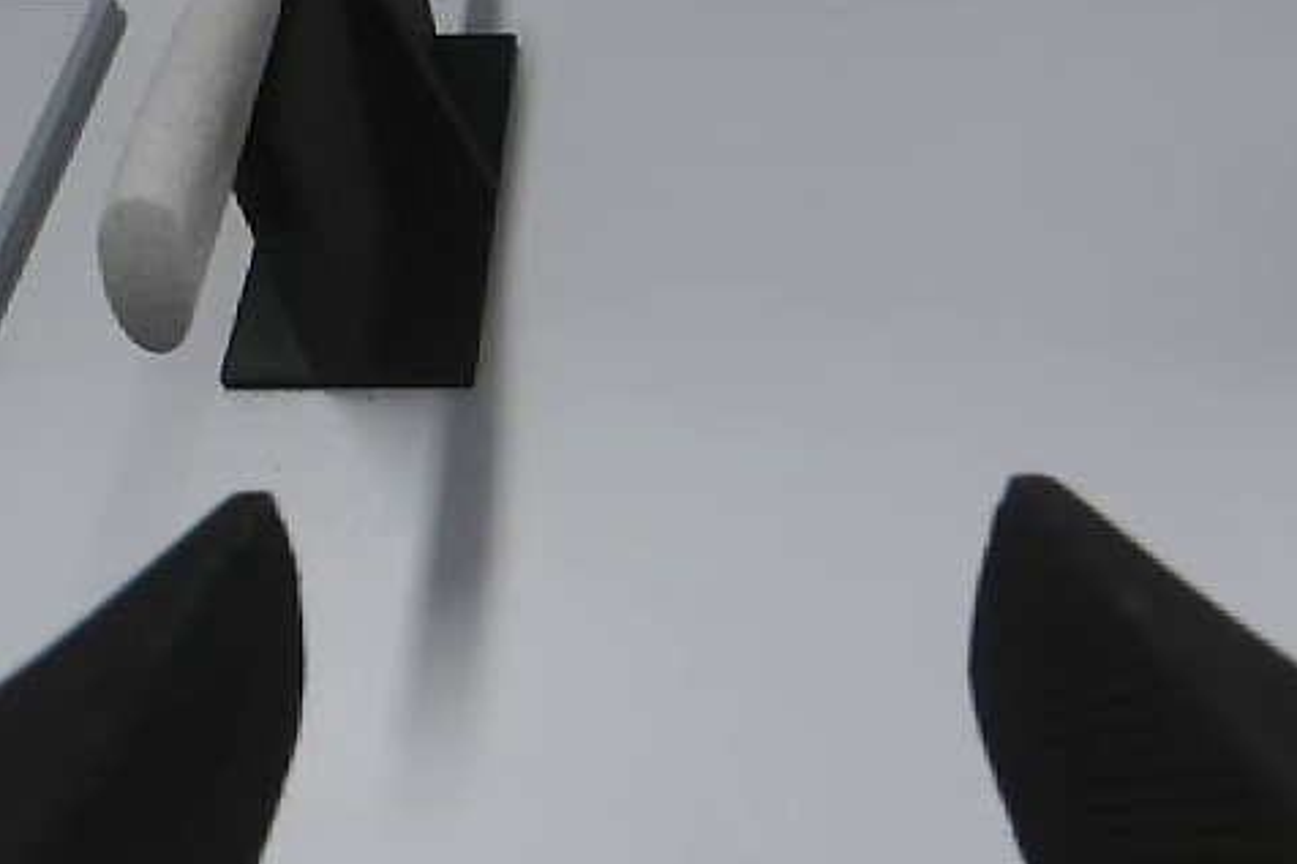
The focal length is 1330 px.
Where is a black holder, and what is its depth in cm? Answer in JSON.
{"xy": [374, 143], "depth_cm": 40.8}
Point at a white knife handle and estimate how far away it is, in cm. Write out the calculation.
Location: (181, 156)
Opposite edges: (145, 100), (244, 129)
Apparent span = sqrt((244 - 145)^2 + (129 - 100)^2) = 103 px
Actual span: about 2.1 cm
Depth = focal length * actual span / apparent span = 1330 * 2.1 / 103 = 27.1 cm
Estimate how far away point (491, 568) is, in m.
0.372
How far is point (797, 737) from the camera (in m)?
0.341
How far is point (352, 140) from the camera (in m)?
0.386
